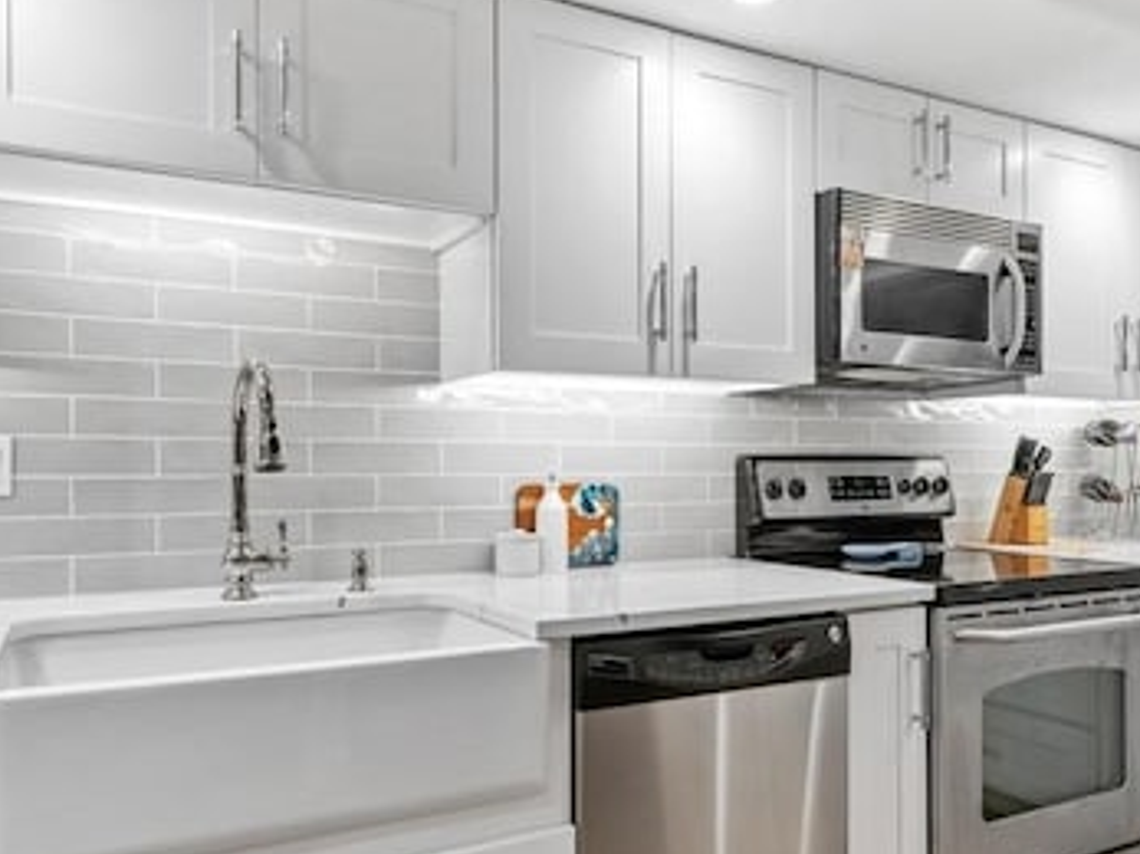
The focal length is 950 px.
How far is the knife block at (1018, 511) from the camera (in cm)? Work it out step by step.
Opposite edges: (1017, 476), (1017, 546)
Physical size ≈ 21.4 cm
Apparent size = 546 - 476 = 70 px
Depth = focal length · physical size / apparent size = 950 · 21.4 / 70 = 290.4 cm
